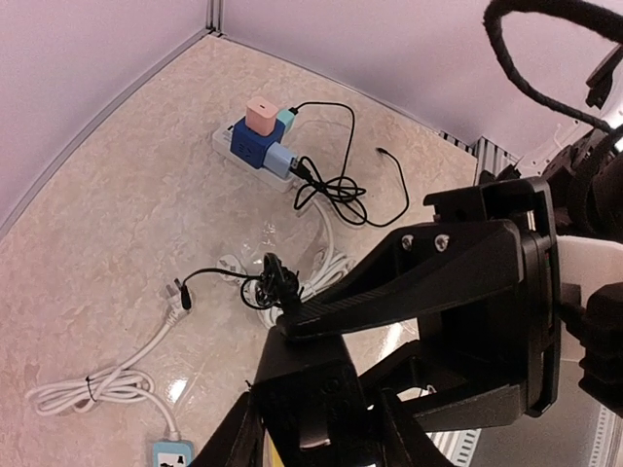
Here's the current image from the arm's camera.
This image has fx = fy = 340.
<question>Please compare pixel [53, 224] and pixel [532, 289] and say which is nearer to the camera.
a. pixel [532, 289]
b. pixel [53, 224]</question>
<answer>a</answer>
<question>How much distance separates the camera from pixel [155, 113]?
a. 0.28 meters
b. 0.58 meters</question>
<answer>b</answer>
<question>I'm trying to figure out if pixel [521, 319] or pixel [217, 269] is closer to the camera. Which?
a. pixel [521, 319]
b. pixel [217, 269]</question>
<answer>a</answer>
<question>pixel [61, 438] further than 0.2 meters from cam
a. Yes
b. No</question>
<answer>a</answer>
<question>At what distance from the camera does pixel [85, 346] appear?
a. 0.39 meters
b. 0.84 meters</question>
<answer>a</answer>
